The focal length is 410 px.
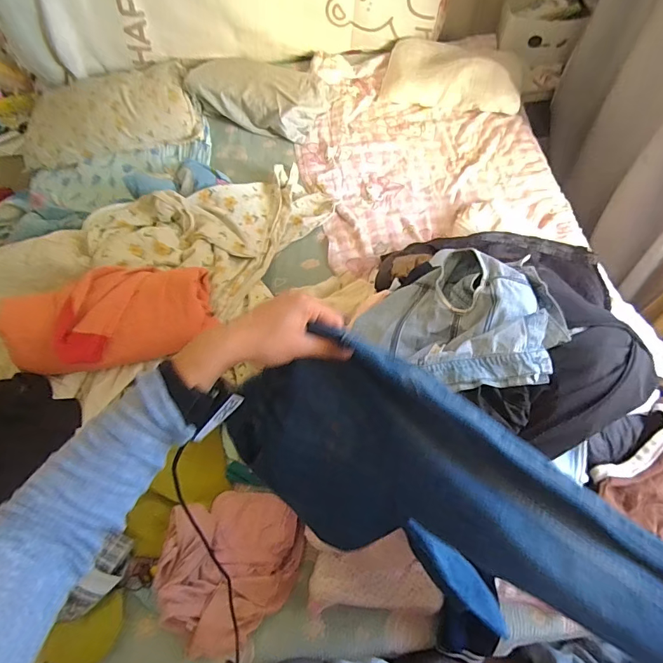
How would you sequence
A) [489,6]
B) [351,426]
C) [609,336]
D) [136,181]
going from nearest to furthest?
[351,426]
[609,336]
[136,181]
[489,6]

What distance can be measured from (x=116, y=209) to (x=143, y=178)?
0.495ft

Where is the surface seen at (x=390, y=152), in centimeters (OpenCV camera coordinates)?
(20.8, -62.9, 143.5)

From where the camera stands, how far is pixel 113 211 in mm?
1118

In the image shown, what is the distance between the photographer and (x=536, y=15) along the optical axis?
1.562 metres

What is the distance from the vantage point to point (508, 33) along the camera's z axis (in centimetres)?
159.4

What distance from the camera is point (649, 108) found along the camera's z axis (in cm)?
125.2

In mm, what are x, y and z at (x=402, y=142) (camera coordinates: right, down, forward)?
(254, -671, 1454)

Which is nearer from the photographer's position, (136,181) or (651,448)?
(651,448)

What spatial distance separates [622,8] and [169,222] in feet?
5.176

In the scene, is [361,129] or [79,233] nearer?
[79,233]

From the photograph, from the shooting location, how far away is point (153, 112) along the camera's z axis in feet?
4.962

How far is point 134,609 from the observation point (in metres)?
0.807

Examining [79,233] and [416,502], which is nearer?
[416,502]

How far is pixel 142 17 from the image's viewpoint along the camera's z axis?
150.1 cm

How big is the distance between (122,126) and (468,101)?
1260 mm

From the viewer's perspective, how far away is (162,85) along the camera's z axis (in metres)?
1.537

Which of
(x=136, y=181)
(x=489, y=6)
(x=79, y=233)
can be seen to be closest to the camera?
(x=79, y=233)

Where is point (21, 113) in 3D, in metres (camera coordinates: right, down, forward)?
(-1.331, -0.936, 1.757)

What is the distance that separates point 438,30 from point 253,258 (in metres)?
1.295

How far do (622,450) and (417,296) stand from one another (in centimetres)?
41.6

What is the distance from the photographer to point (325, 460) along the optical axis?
18.21 inches

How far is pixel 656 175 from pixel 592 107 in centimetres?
48.2
